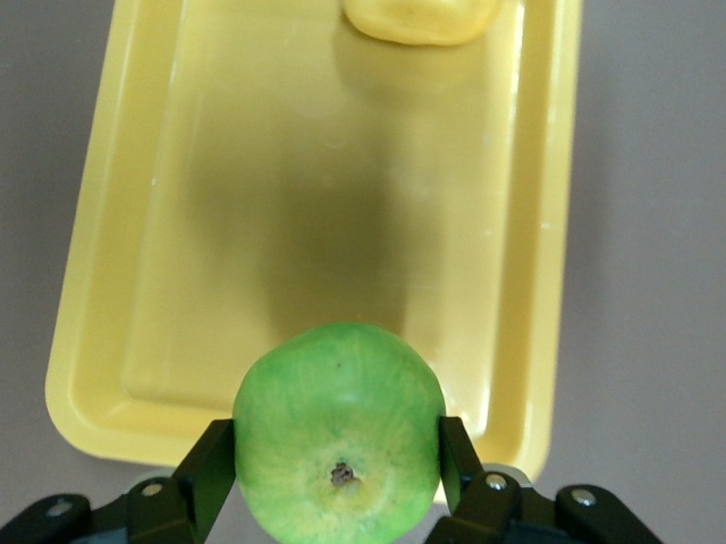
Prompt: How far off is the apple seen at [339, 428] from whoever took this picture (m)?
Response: Around 0.131 m.

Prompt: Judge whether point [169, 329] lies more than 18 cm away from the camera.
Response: Yes.

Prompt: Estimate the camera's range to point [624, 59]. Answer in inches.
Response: Around 10.6 in.

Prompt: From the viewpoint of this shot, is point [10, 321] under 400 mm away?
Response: Yes.

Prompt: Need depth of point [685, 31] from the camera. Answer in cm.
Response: Around 26.9 cm.

